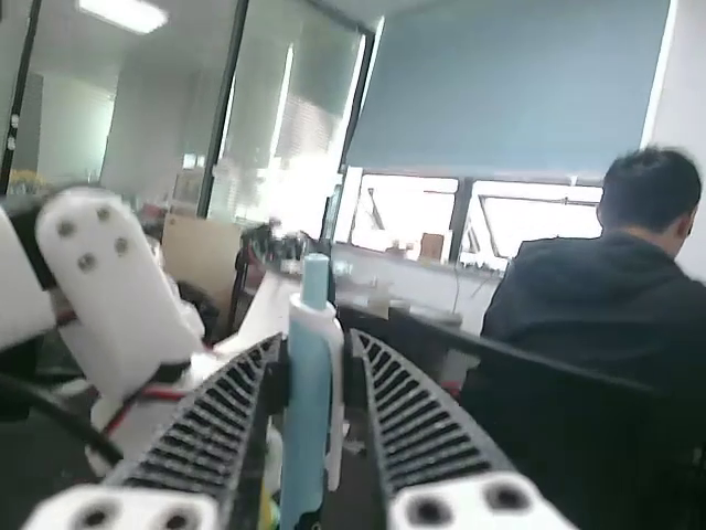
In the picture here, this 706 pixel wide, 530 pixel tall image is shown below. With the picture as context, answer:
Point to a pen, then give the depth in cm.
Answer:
[307,363], 13.1 cm

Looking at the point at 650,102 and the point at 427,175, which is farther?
the point at 427,175

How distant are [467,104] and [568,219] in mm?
962

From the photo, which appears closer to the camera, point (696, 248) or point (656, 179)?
point (656, 179)

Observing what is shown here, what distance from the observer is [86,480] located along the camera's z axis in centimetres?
48.6

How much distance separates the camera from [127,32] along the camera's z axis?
303.0 cm

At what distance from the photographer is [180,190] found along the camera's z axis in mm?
3309

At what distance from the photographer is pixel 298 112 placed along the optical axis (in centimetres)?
363.7

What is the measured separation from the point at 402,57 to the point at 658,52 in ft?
5.47

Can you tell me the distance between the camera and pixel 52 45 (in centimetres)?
284.6

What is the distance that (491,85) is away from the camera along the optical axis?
2865 millimetres

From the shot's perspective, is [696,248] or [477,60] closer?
[696,248]

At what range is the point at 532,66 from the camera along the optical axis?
8.789 feet

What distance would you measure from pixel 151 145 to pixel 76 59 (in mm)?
612

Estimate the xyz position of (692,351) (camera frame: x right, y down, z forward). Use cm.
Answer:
(48.5, 12.6, 70.1)

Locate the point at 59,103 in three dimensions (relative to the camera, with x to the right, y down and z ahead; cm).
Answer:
(-165.7, -91.3, 290.1)

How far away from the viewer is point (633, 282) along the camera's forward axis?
777 millimetres

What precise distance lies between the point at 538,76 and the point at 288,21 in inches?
70.91
